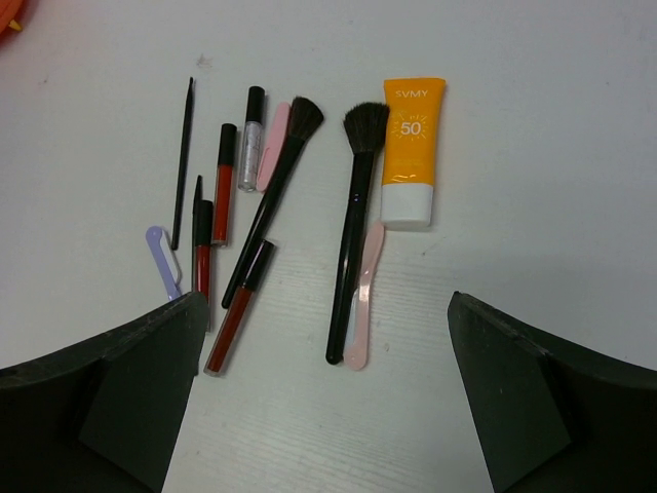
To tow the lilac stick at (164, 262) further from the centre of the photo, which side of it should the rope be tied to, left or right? Left.
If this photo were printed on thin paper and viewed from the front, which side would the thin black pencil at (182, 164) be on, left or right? Left.
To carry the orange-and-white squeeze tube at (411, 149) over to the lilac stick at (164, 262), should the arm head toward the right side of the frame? No.
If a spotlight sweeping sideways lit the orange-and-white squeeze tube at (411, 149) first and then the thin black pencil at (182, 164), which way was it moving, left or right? Left.
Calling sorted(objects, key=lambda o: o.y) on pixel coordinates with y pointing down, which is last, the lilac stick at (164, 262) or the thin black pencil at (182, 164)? The lilac stick.
